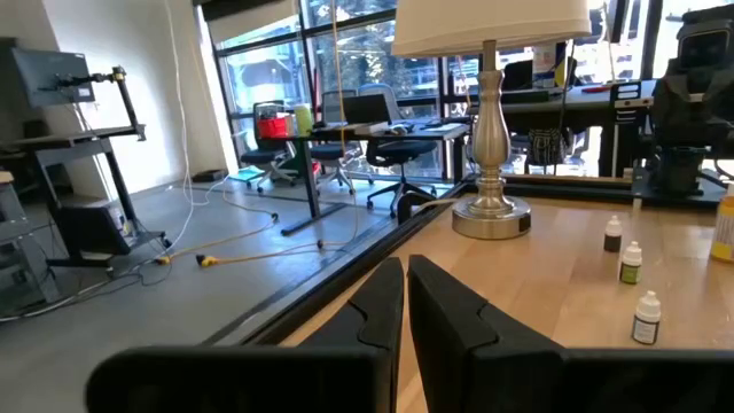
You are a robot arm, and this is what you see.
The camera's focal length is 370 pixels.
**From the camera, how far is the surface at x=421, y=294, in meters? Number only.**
0.09

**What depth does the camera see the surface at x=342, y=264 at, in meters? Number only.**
0.51

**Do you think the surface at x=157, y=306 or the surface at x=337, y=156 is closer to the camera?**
surface at x=157, y=306

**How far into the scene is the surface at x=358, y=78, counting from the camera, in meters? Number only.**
4.03

